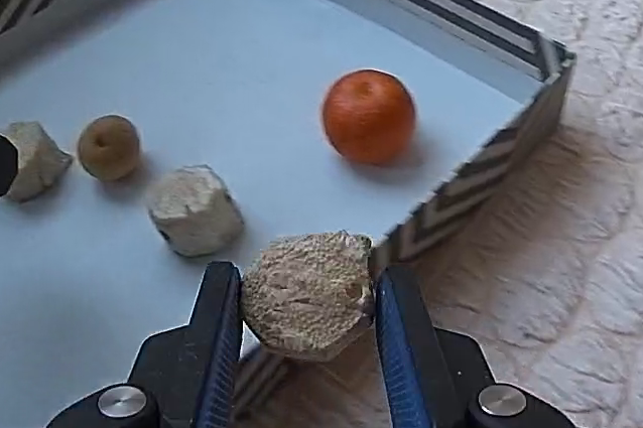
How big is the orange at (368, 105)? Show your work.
Physical size ≈ 3.3 cm
Opposite edges: (368, 69), (368, 163)
Apparent size = 163 - 69 = 94 px
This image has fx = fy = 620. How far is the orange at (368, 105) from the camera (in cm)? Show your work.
Distance = focal length * physical size / apparent size = 620 * 3.3 / 94 = 21.8 cm
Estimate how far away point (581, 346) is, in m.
0.17
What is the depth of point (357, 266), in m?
0.12
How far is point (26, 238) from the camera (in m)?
0.22
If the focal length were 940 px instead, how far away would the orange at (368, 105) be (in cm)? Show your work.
Distance = focal length * physical size / apparent size = 940 * 3.3 / 94 = 33.0 cm
